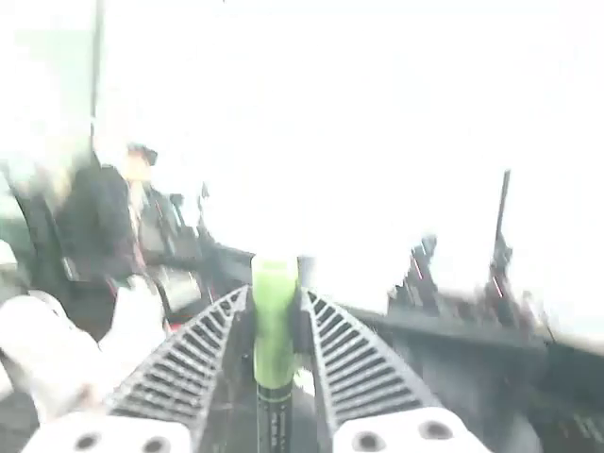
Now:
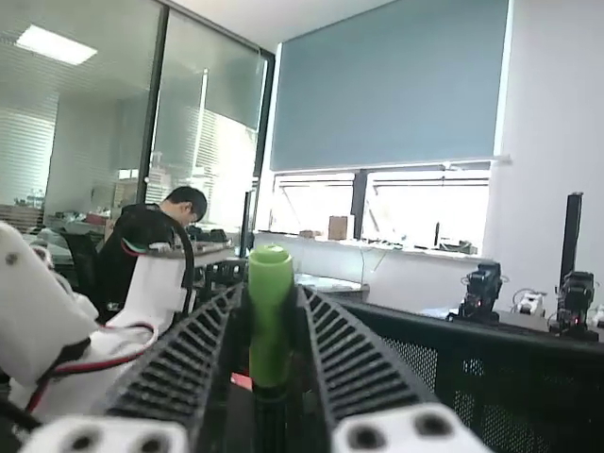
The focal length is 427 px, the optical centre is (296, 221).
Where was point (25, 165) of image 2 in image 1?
out of view
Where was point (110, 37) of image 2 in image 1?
out of view
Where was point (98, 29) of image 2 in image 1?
out of view
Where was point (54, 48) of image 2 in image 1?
out of view
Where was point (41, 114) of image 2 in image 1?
out of view
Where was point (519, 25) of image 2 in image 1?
out of view
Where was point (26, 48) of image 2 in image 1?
out of view
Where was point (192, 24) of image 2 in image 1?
out of view
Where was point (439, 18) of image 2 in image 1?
out of view
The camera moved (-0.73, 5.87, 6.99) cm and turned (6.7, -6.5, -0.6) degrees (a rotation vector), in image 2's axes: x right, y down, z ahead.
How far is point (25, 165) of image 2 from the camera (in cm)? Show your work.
Same point in image 1: out of view, so can't triangulate
Depth ~ 290.8 cm
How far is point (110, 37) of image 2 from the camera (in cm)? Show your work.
Same point in image 1: out of view, so can't triangulate
Depth ~ 316.2 cm
